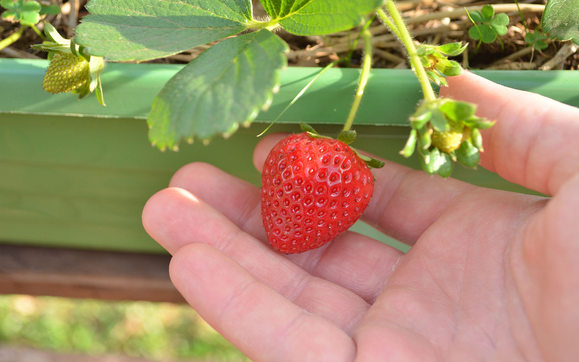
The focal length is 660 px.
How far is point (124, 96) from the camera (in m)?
0.217
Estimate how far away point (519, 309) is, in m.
0.199
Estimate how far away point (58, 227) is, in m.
0.283
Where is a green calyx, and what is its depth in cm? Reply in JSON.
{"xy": [445, 135], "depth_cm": 18.3}
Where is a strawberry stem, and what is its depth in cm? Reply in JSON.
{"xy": [363, 77], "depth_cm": 21.0}
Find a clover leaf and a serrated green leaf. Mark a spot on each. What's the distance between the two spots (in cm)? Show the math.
Clover leaf: pixel (488, 25), depth ≈ 23.4 cm
Serrated green leaf: pixel (219, 89), depth ≈ 18.1 cm
Gap across the image ≈ 9.4 cm
Depth gap = 23.4 - 18.1 = 5.3 cm
Total distance = sqrt(gap across the image^2 + depth gap^2) = sqrt(9.4^2 + 5.3^2) = 10.8 cm
